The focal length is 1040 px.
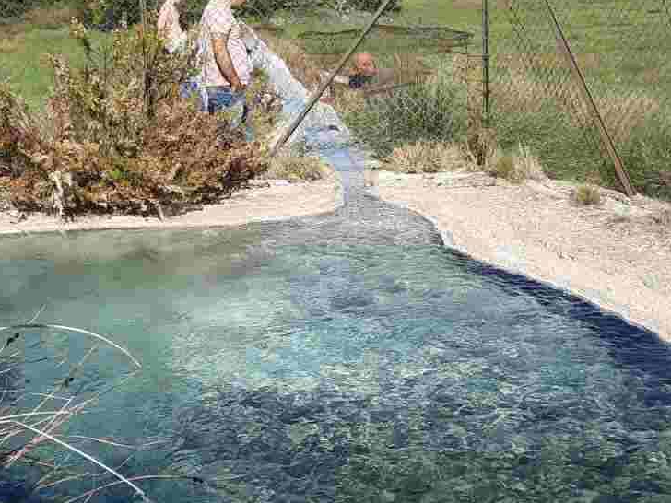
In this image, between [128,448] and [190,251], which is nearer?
[128,448]

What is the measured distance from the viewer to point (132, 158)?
7.85m

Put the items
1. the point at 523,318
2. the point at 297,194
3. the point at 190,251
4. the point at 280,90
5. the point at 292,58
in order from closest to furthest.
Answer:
the point at 523,318
the point at 190,251
the point at 297,194
the point at 280,90
the point at 292,58

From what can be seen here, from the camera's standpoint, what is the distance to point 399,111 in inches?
407

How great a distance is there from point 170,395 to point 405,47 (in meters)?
9.10

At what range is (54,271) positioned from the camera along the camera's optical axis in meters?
6.45

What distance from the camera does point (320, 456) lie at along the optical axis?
4.03m

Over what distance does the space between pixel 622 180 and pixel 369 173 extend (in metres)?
2.49

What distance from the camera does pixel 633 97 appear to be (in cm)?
943

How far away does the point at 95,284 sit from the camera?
617 centimetres

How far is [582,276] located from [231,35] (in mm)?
4367

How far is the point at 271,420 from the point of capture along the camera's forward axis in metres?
4.35

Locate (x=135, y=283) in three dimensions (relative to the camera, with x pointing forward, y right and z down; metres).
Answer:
(6.22, -1.21, 0.19)

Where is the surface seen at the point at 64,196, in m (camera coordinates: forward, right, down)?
(7.74, -2.04, -0.41)

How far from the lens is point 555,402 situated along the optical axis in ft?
14.8

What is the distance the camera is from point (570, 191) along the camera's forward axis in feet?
27.1

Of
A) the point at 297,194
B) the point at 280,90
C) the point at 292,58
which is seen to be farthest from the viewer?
the point at 292,58

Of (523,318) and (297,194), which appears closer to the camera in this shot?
(523,318)

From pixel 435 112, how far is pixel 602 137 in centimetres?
257

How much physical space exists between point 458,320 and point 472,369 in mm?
699

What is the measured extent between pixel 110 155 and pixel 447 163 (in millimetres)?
3158

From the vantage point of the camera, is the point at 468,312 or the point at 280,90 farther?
the point at 280,90

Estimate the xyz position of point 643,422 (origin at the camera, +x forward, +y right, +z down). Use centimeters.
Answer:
(431, 127, 71)
